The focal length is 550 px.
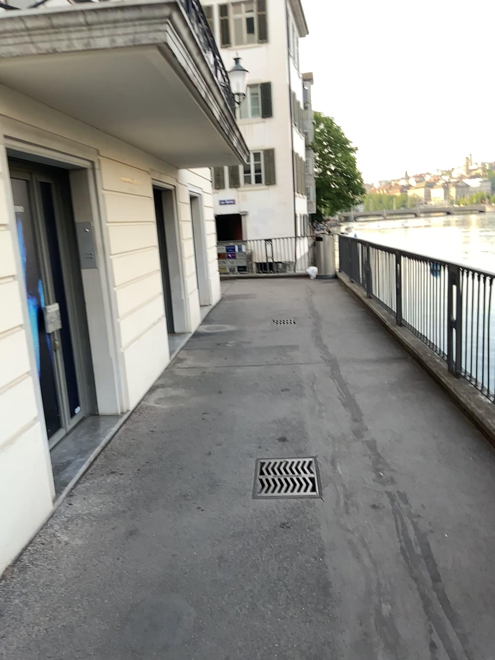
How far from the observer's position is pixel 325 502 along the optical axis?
3.18 m

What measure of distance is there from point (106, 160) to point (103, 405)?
6.82 feet

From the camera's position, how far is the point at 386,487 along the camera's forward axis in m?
3.29

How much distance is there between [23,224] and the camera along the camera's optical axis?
319 cm

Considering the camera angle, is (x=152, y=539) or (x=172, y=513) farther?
(x=172, y=513)

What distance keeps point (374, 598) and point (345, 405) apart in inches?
96.7

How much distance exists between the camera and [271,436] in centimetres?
422

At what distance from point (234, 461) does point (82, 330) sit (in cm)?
182

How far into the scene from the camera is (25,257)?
10.6 feet

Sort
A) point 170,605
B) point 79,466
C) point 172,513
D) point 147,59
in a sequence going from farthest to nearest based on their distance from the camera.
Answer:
point 79,466, point 172,513, point 147,59, point 170,605

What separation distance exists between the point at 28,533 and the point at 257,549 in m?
1.23

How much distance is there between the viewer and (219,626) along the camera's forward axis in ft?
7.37

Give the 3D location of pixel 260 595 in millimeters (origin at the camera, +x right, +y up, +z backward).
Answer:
(52, -1177, -2418)

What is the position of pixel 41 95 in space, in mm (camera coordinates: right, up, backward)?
(-1220, 1370, -3236)

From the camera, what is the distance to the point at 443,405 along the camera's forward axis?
459 cm

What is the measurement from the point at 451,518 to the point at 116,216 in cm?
360

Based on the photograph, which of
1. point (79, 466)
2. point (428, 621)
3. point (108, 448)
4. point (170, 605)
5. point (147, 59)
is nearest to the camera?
point (428, 621)

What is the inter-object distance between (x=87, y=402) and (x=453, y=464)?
2945mm

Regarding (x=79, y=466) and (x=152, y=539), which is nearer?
(x=152, y=539)

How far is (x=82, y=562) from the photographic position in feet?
8.93

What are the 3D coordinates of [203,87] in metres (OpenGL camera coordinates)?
(-0.29, 1.57, -3.58)

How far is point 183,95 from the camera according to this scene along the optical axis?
346cm

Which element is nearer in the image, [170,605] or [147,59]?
[170,605]
